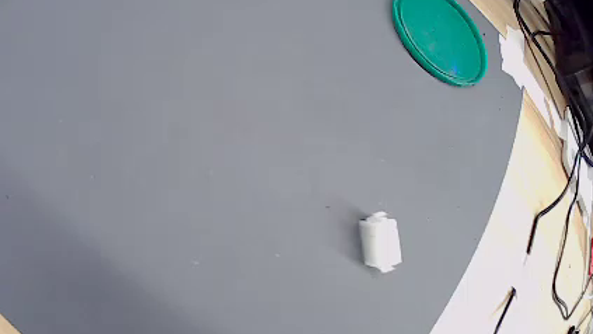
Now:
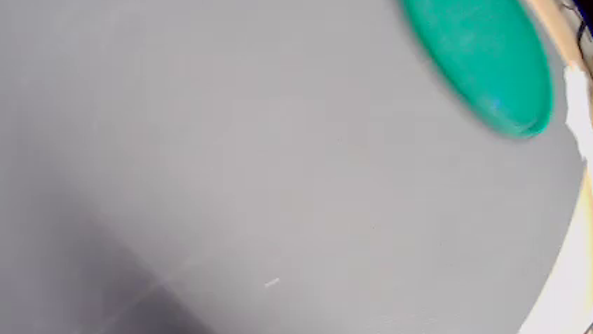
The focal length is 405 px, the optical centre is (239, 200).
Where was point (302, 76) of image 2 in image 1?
[370, 74]
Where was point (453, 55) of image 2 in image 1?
[427, 52]
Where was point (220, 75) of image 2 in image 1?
[339, 77]
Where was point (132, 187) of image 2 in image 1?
[316, 128]
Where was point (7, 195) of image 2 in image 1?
[245, 144]
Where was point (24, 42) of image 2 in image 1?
[226, 61]
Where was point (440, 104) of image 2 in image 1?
[425, 77]
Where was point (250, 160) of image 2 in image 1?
[360, 111]
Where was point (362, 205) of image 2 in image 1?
[404, 124]
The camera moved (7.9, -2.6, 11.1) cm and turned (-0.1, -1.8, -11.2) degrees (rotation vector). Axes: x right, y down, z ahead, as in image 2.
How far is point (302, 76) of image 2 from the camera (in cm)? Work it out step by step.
Same point in image 1: (370, 74)
Lens distortion: too large to triangulate
Depth ≈ 9.5 cm
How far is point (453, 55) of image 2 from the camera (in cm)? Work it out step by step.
Same point in image 1: (427, 52)
Lens distortion: too large to triangulate
Depth ≈ 9.4 cm
